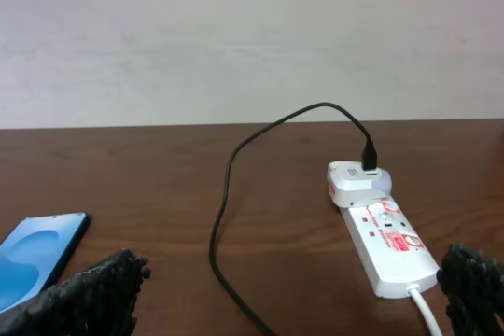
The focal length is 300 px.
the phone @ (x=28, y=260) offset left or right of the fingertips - Left by 25.1 centimetres
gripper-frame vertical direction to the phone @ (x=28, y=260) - Down
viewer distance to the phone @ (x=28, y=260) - 29.4 centimetres
